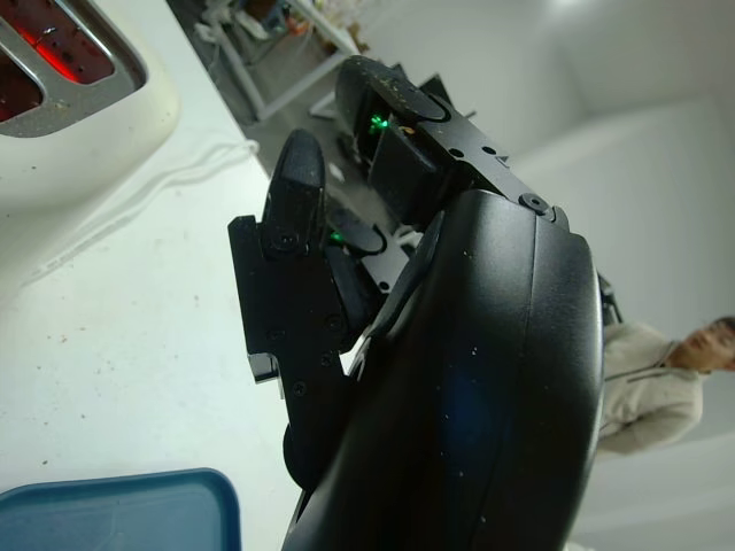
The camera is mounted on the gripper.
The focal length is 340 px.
Comparing the surface at (598,152) with the surface at (485,276), the object at greater depth is the surface at (598,152).
Depth-wise, of the surface at (30,91) and the surface at (645,181), the nearer is the surface at (30,91).
The surface at (157,88) appears at a camera distance of 14.4 cm.
The surface at (139,424) lies at roughly 24.0 cm from the camera.
From the lens, the surface at (419,354) is about 6.0 cm away.
